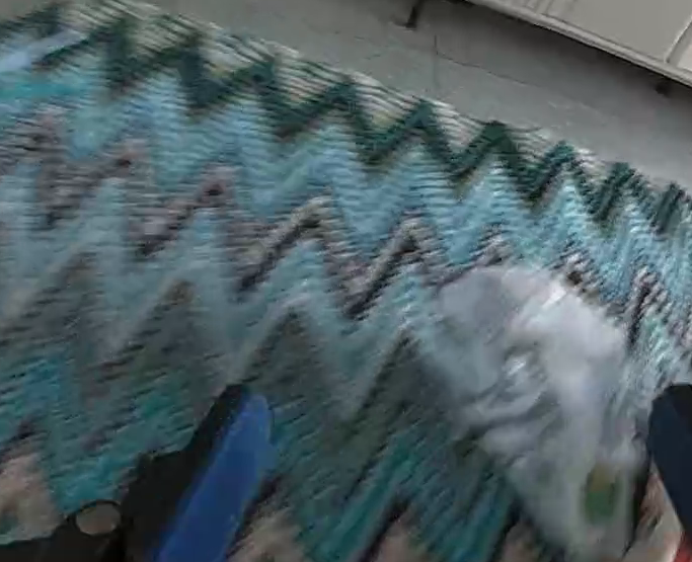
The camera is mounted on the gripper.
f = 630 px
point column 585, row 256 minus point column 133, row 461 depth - 10.9 centimetres
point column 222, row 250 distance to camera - 24.7 centimetres
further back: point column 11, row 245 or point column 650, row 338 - point column 650, row 338
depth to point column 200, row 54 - 30.9 centimetres
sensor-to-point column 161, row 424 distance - 19.9 centimetres
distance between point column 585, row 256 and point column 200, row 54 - 22.7 centimetres
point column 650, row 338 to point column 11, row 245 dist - 28.8 centimetres
